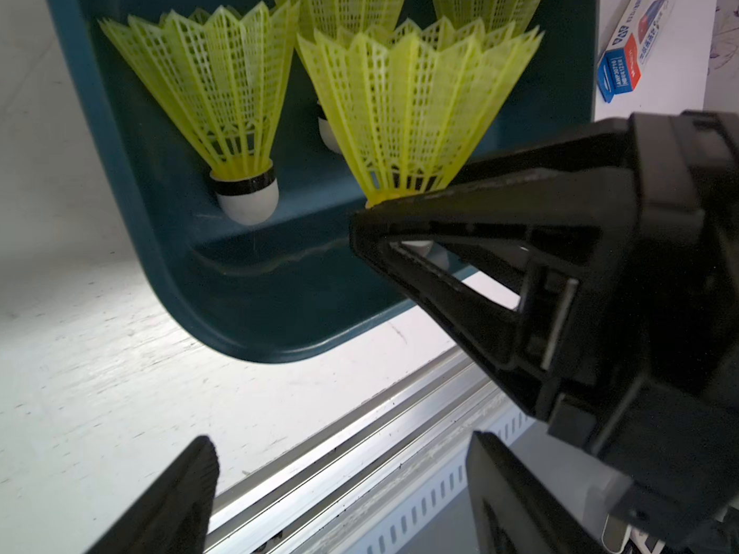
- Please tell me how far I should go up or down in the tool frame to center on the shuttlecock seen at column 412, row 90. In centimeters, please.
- 8.0cm up
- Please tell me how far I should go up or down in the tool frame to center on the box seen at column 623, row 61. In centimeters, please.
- 8.5cm up
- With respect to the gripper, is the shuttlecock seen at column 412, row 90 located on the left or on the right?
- right
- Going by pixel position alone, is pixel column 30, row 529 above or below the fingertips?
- below
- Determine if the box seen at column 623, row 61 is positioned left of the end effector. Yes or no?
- no
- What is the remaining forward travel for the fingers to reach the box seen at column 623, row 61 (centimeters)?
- 29.7cm
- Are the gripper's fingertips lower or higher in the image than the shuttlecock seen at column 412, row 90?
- lower
